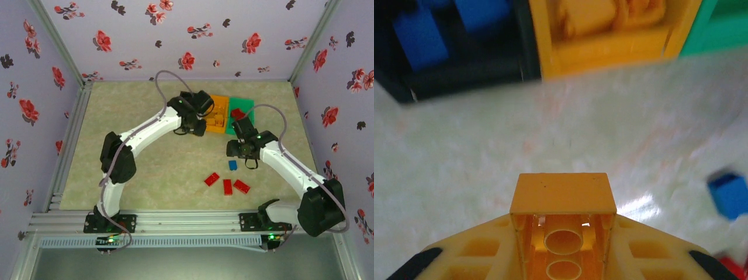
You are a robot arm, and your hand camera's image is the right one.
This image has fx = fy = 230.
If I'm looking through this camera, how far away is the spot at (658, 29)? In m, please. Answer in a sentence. The distance from the camera to the spot at (658, 29) is 0.19 m.
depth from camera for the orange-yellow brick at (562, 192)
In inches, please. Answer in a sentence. The distance between the lens and the orange-yellow brick at (562, 192) is 3 in.
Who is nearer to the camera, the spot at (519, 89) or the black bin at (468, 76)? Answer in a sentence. Of the spot at (519, 89) and the black bin at (468, 76), the lower depth value goes to the black bin at (468, 76).
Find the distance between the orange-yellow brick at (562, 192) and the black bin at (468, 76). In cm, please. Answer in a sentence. The real-world distance between the orange-yellow brick at (562, 192) and the black bin at (468, 76) is approximately 15 cm.
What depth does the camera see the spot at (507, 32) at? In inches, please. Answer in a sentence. Along the camera's viewing axis, the spot at (507, 32) is 8 in out.
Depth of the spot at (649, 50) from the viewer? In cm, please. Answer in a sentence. The distance between the lens and the spot at (649, 50) is 19 cm.
